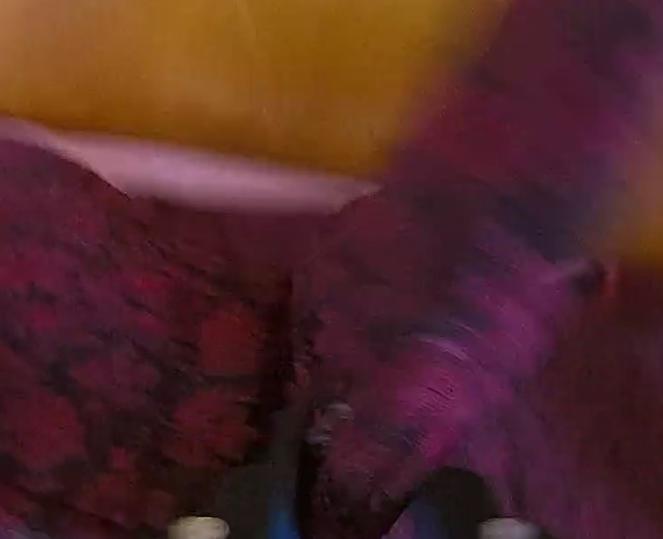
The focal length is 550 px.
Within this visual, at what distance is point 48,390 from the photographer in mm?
167

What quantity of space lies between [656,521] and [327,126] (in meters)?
0.313

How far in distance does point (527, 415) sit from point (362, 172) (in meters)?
0.236

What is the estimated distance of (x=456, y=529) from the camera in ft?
0.252

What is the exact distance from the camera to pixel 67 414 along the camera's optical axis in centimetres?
16.5

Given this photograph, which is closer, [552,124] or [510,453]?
[552,124]

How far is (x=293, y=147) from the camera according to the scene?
1.270ft

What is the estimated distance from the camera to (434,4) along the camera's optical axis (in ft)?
1.034

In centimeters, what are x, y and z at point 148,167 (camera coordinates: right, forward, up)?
(-10.5, 30.1, 5.9)

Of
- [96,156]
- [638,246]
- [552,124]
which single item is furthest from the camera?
[638,246]

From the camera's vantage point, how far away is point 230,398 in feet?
0.640

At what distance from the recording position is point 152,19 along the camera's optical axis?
0.314 meters

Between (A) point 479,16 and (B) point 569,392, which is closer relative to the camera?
(B) point 569,392

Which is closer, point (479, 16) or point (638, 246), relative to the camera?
point (479, 16)

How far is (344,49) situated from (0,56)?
0.241 meters

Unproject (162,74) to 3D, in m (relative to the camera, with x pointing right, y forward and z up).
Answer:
(-0.113, 0.341, 0.130)

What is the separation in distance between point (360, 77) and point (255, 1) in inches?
3.41

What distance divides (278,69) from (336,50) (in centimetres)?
4.0

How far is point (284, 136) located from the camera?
1.250 ft

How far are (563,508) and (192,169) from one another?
0.258m

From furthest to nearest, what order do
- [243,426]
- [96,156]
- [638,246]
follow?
[638,246]
[96,156]
[243,426]

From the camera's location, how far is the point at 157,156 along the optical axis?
1.032 feet

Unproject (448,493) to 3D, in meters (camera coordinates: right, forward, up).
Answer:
(0.020, 0.087, -0.038)
